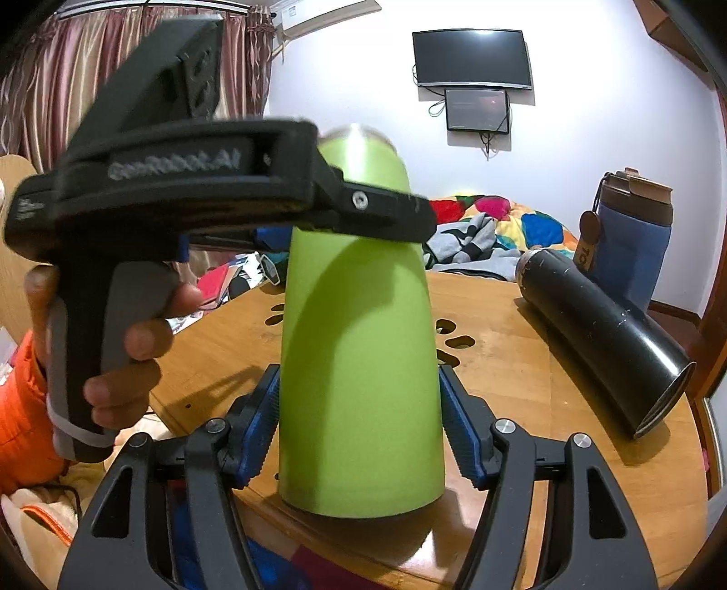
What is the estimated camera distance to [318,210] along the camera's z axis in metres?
0.077

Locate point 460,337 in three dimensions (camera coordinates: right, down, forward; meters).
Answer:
(0.089, 0.031, 0.229)

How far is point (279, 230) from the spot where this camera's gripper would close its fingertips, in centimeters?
9.8

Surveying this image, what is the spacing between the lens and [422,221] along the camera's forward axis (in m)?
0.100

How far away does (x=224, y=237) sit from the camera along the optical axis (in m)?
0.153

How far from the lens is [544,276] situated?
0.211 m

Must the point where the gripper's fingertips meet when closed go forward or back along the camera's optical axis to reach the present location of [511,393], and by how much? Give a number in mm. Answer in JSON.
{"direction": "forward", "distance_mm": 33}

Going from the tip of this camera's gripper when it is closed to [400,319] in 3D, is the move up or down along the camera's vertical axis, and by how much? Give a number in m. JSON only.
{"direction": "up", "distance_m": 0.031}

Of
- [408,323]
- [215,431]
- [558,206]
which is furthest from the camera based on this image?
[558,206]

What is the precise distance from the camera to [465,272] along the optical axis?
525mm

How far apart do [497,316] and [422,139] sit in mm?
1815

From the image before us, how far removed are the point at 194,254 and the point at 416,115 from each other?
1.779 meters

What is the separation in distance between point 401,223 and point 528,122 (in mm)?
1890

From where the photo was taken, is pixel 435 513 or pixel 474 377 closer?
pixel 435 513

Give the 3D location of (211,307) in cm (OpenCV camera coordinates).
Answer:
(-49.0, 1.9, 85.6)

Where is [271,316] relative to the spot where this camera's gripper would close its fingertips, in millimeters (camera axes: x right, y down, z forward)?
(-93, -21, 163)

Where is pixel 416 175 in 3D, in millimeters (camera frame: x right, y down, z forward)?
(422, -886, 1795)

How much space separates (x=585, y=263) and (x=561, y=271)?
54mm

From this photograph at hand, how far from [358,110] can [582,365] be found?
215.6 centimetres

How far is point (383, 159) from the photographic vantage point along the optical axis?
0.407 ft

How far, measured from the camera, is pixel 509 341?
0.213m

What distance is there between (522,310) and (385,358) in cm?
23.5

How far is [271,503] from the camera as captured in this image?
0.111m

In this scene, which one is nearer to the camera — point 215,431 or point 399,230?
point 215,431

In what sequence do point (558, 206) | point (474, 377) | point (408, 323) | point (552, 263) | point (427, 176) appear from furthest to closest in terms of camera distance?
1. point (427, 176)
2. point (558, 206)
3. point (552, 263)
4. point (474, 377)
5. point (408, 323)

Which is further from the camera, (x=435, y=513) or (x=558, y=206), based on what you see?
(x=558, y=206)

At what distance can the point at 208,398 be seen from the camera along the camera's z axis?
18.3 cm
